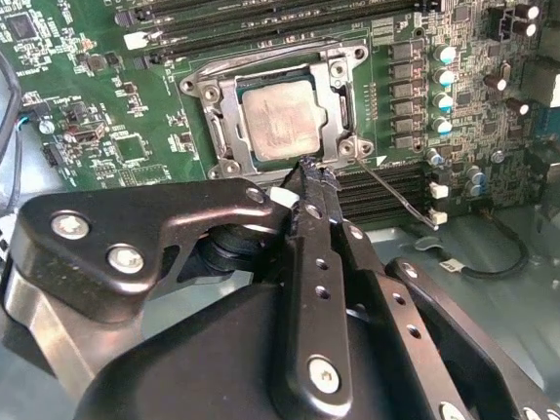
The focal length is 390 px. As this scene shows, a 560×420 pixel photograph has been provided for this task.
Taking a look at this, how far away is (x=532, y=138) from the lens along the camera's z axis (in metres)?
0.233

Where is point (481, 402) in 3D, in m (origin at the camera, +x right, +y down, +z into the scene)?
(0.045, 0.043, 0.086)

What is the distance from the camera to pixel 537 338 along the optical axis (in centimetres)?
18.4

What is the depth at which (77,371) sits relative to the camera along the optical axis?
0.063 metres

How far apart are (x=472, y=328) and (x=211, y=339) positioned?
0.069 metres

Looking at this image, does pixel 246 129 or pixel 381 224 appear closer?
pixel 246 129

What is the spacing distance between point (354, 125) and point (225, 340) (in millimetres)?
174

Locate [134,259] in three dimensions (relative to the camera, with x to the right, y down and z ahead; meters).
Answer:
(-0.027, 0.009, 0.071)

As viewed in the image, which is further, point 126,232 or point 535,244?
point 535,244

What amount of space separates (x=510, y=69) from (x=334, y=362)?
214mm

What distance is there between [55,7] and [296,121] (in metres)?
0.134

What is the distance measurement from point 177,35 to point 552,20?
19.1 centimetres

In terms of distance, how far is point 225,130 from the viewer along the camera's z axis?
22.0 cm

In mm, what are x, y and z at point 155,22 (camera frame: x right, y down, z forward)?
(-61, -92, 189)

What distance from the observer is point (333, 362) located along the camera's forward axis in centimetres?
6.6

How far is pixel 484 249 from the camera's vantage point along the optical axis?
0.235 m

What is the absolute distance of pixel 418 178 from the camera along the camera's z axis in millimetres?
244

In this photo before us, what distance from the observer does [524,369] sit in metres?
0.173

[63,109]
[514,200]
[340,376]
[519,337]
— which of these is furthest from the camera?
[514,200]

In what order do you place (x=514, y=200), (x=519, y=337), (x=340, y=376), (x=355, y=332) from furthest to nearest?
(x=514, y=200), (x=519, y=337), (x=355, y=332), (x=340, y=376)

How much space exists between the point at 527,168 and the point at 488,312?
103 mm

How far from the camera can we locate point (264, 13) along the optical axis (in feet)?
0.627

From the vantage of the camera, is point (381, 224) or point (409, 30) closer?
point (409, 30)
